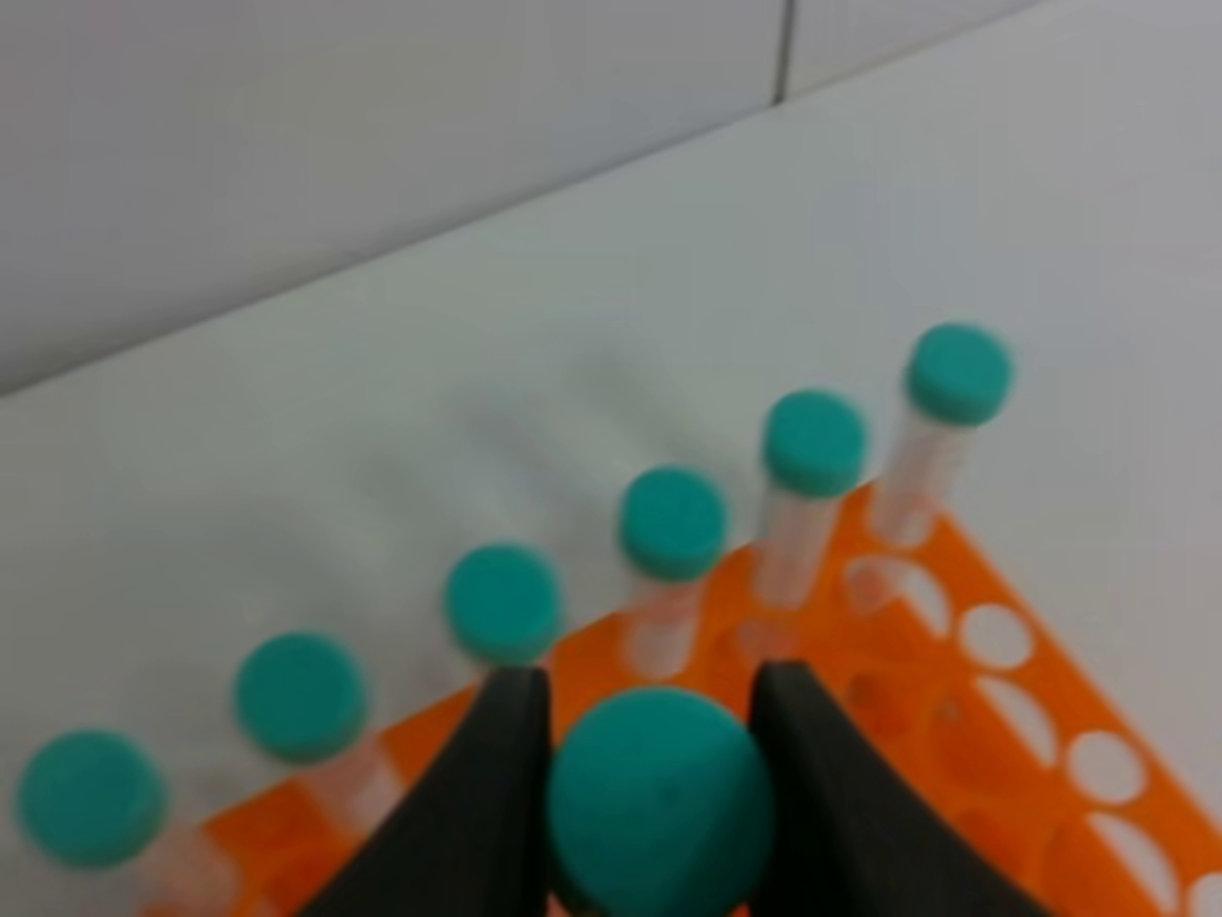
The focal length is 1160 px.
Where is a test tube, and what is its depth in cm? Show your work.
Position in the image: (659, 805)
Edge pixels: (547, 801), (774, 801)
Size in the image = 774 - 547 = 227 px
Real size ≈ 1.9 cm
Distance from the camera = focal length · real size / size in the image = 1160 · 1.9 / 227 = 9.7 cm
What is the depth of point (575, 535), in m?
0.334
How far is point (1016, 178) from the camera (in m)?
0.415
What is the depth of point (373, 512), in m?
0.340
